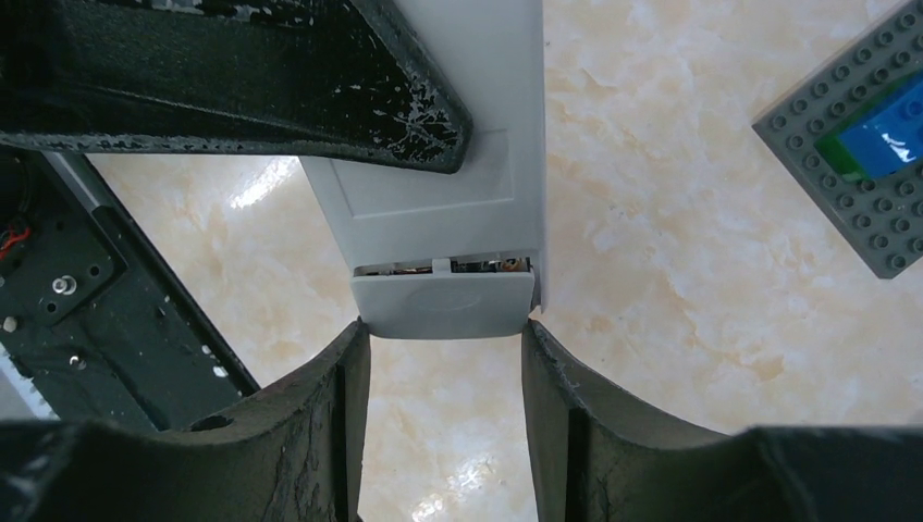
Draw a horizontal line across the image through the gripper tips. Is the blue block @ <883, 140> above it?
Yes.

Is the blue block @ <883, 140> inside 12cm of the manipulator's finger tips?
No.

